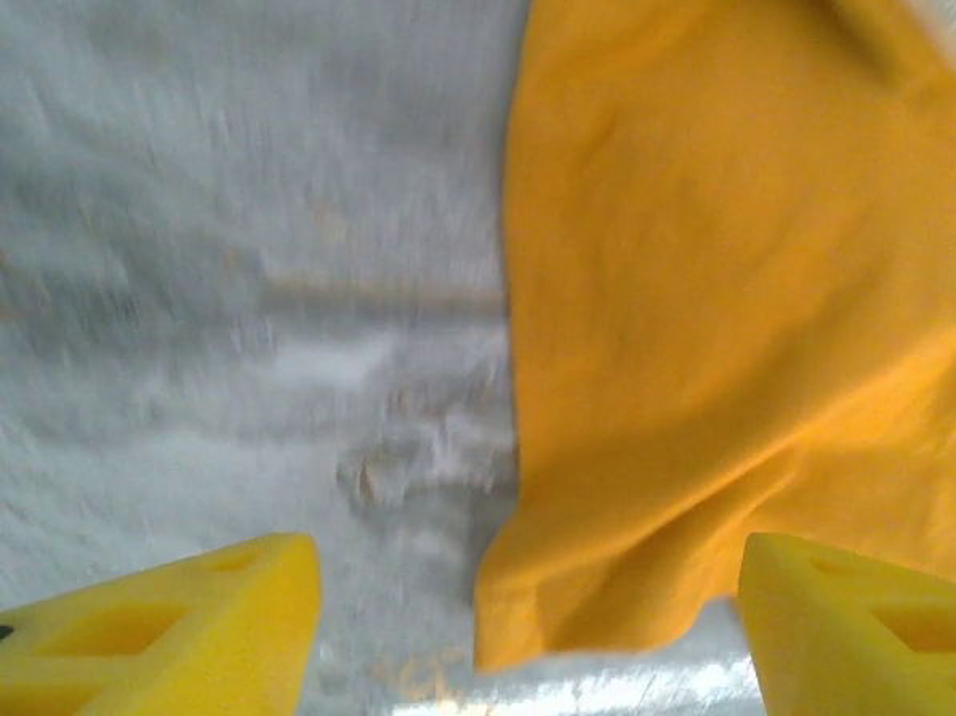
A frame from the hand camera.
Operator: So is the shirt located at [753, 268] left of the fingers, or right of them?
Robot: right
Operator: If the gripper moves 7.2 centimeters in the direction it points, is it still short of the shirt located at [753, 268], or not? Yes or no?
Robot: yes
